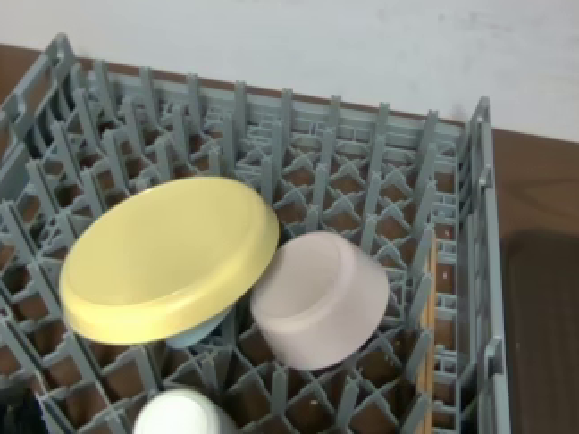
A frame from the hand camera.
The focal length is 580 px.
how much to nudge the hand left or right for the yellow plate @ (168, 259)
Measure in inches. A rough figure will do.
4 inches left.

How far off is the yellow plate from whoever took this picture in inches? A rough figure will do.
17 inches.

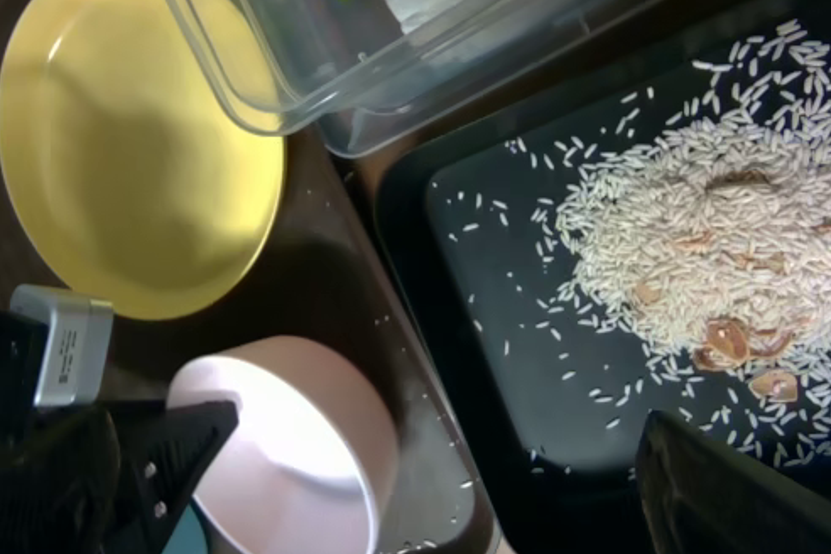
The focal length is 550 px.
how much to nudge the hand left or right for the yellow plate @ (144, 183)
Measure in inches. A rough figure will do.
5 inches left.

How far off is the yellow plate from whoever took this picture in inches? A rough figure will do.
12 inches.

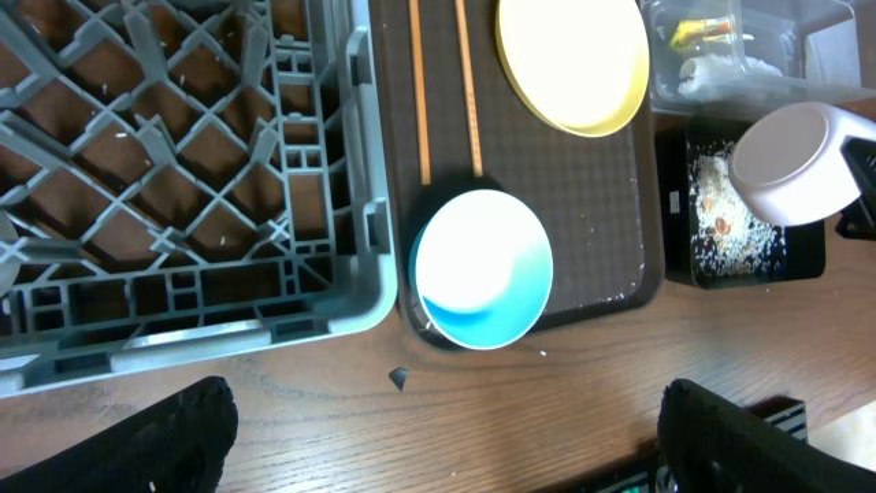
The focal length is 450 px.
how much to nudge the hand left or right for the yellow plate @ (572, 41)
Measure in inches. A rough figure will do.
5 inches right.

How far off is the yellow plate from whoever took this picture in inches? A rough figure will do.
17 inches.

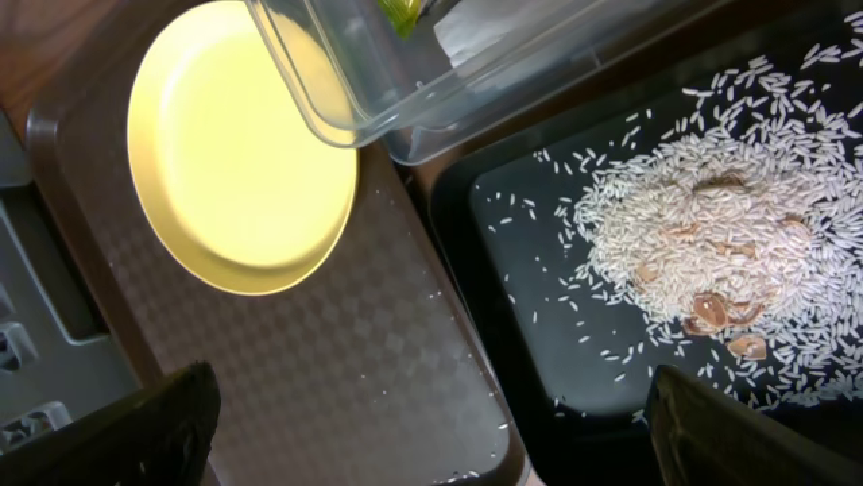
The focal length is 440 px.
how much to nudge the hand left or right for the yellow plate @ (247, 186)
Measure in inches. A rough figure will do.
5 inches left.

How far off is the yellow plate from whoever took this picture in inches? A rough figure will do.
12 inches.

